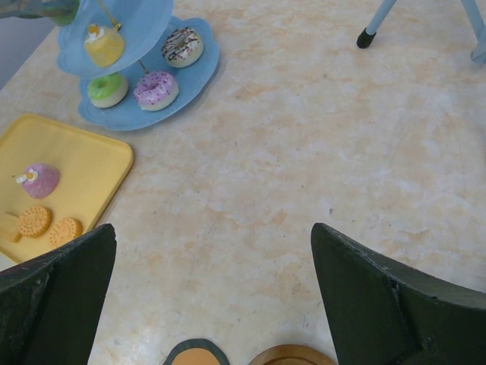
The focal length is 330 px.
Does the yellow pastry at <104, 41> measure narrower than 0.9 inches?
no
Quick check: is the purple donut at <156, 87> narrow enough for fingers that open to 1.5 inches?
no
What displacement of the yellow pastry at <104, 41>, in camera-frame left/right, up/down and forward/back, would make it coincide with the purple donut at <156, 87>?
2.4 inches right, 1.9 inches down, 2.1 inches forward
